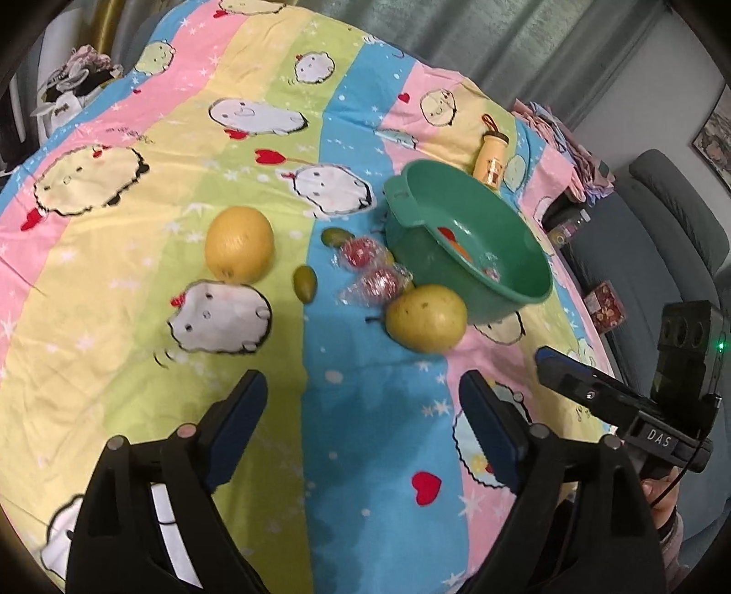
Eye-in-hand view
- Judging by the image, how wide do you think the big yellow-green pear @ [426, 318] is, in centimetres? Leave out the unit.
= 6.5
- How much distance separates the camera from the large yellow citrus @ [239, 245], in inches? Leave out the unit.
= 6.6
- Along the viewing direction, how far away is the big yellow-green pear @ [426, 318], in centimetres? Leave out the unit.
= 19.7
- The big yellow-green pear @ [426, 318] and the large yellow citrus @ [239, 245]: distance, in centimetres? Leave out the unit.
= 13.8
